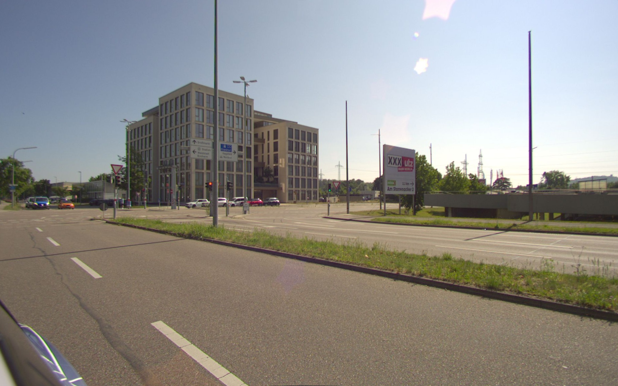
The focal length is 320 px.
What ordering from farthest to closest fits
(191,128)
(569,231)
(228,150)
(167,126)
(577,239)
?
(167,126) → (191,128) → (228,150) → (569,231) → (577,239)

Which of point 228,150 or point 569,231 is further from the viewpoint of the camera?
point 228,150

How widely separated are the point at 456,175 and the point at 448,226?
37525mm

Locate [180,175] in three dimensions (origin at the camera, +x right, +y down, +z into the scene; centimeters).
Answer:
(-2875, -364, 7468)

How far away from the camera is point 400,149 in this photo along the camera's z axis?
29.4 metres

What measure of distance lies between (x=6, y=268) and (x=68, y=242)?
185 inches

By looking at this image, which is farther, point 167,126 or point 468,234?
point 167,126

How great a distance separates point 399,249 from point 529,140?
15811mm

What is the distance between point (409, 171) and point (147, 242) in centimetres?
2498

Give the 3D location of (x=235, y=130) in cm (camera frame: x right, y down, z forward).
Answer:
(-1697, -1488, 7947)

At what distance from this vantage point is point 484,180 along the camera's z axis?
6774 cm

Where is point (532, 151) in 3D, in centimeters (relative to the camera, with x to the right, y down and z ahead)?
(1386, -241, 1952)

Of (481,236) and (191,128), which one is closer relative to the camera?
(481,236)

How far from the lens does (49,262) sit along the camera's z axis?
777 centimetres

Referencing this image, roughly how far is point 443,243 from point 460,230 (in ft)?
21.4

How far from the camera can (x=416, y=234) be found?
1424 cm

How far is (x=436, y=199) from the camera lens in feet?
110

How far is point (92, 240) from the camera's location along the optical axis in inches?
476

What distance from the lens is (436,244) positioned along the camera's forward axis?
411 inches

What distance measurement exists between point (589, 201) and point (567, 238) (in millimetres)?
12253

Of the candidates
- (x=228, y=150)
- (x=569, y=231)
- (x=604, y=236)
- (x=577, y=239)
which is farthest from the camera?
(x=228, y=150)

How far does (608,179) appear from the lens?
57.0m

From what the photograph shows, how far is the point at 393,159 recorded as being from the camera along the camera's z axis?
93.7ft
